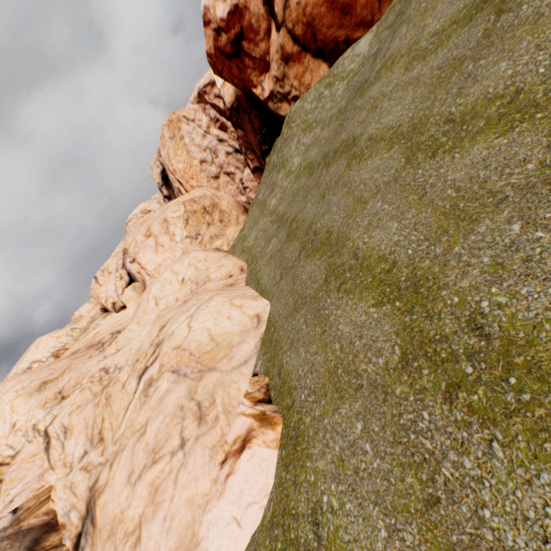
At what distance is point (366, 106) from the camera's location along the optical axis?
969 centimetres

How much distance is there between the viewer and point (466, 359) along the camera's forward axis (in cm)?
295

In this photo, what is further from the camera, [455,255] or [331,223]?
[331,223]

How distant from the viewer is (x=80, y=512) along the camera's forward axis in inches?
327

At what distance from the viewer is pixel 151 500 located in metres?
6.46

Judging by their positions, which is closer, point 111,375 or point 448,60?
point 448,60

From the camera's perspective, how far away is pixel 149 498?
650 cm

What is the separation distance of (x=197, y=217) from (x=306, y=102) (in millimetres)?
13568

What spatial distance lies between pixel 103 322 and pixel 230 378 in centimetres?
3107

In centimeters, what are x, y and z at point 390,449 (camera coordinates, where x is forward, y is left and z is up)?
(317, -132, -201)

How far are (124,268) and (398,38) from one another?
31188 mm

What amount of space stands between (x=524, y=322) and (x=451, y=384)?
929 mm

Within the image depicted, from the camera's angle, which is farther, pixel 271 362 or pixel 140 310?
pixel 140 310

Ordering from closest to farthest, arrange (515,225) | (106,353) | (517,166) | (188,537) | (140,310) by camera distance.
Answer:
(515,225) < (517,166) < (188,537) < (106,353) < (140,310)

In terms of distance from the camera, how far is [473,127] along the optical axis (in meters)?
4.63

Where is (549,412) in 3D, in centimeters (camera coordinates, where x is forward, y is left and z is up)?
(220, -219, -110)

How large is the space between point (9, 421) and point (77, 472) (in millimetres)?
15449

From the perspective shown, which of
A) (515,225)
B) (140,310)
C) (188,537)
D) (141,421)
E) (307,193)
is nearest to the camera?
(515,225)

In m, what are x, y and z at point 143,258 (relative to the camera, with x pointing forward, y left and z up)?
(29.78, 14.29, 1.81)

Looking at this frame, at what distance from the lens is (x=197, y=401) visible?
26.2ft

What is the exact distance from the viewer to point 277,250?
12570 millimetres

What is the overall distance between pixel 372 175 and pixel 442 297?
4.44m

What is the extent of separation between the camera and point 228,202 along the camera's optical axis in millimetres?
30219
